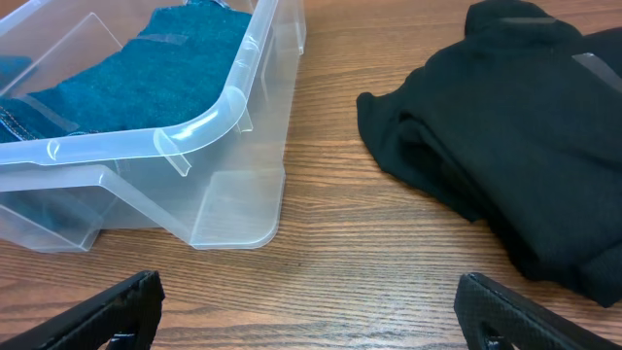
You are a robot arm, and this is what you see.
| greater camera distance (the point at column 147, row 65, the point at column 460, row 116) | the point at column 147, row 65 |
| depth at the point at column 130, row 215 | 24.0 cm |
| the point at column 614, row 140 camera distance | 18.1 cm |
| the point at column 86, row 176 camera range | 16.0 cm |
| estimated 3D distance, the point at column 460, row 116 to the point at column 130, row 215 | 25.0 cm |
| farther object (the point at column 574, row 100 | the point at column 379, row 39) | the point at column 379, row 39 |
